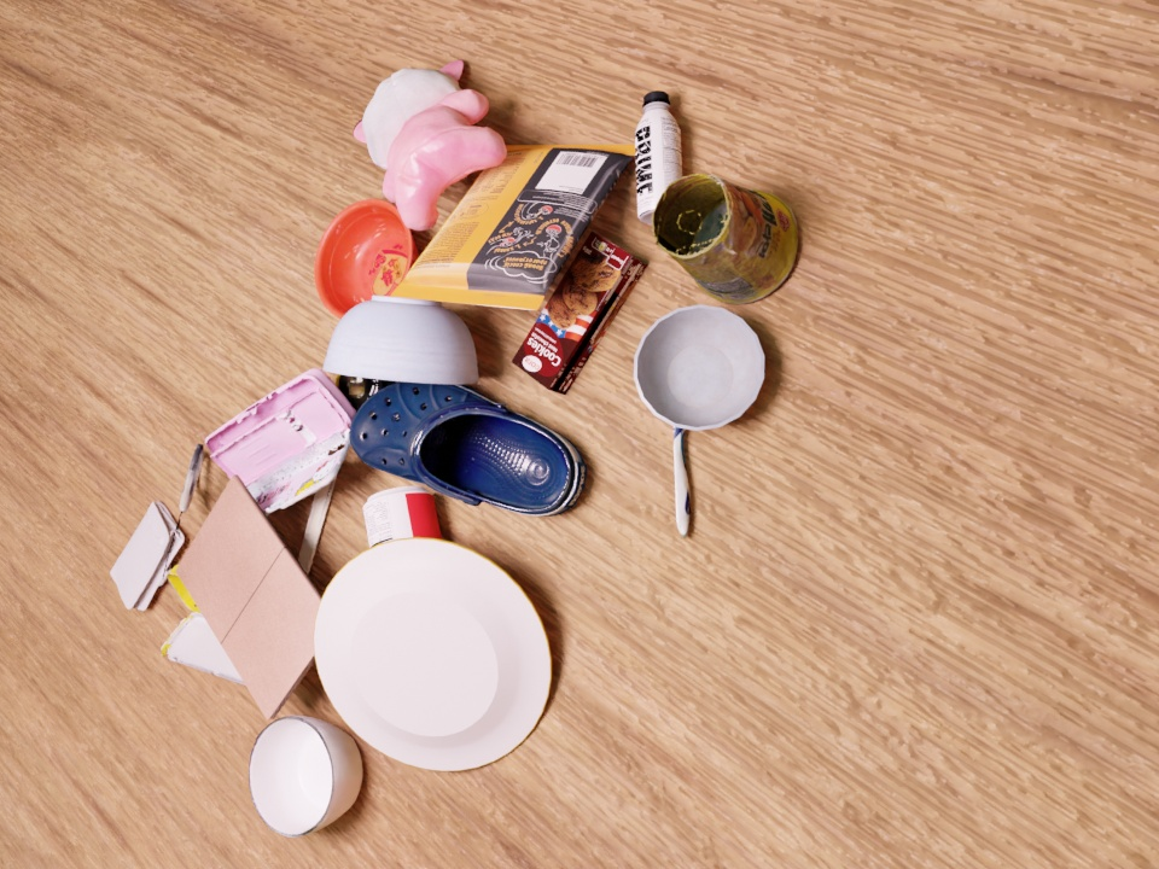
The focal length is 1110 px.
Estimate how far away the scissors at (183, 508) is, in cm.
124.3
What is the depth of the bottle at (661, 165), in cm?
98.8
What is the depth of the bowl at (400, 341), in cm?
105.0
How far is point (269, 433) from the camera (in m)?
1.10
